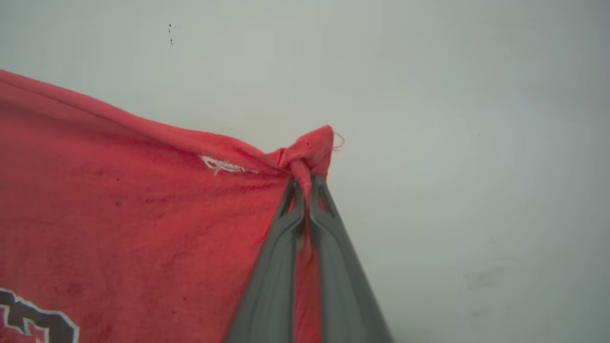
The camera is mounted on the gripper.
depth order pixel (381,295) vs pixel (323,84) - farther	Pixel (381,295).
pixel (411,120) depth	38.4 centimeters.
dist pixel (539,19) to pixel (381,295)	57.7 centimeters.
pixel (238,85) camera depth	42.2 centimeters.
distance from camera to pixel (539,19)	35.5 centimeters.
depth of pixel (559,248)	39.6 centimeters.
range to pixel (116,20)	42.2 centimeters.
